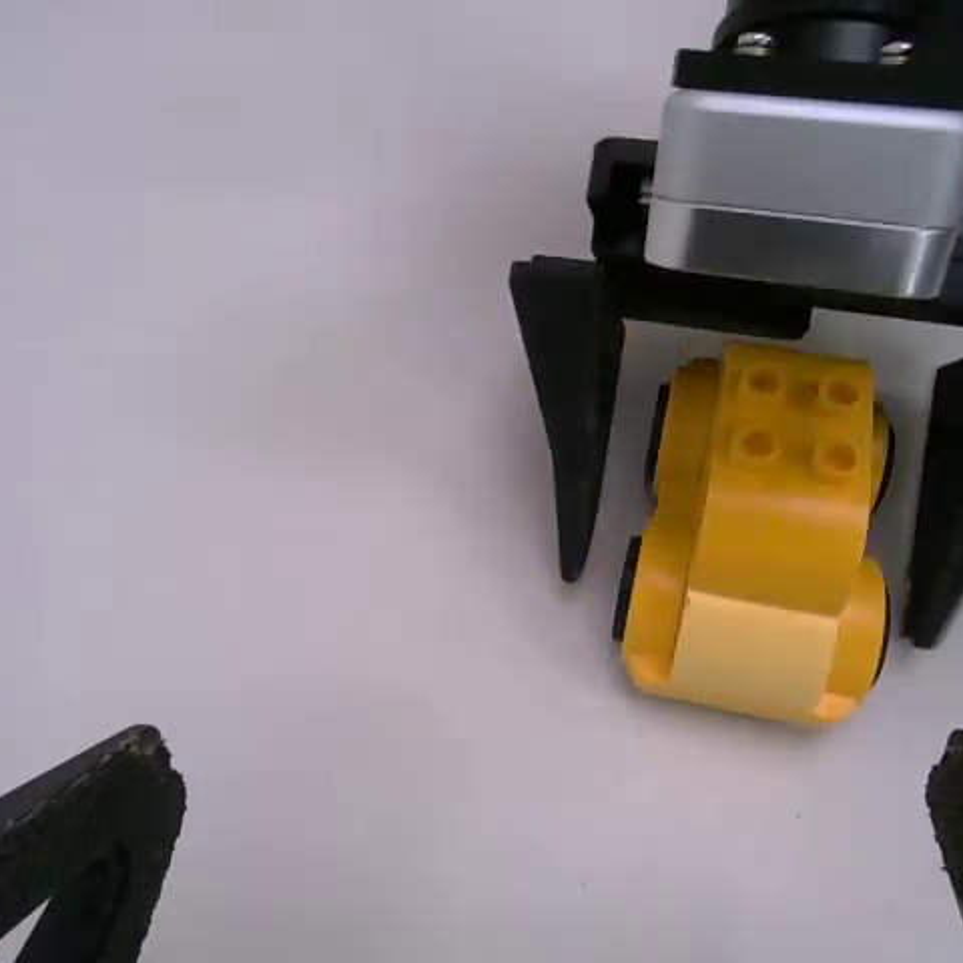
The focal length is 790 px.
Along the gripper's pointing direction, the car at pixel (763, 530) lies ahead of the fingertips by 7.1 centimeters.
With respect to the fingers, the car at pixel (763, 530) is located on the right.
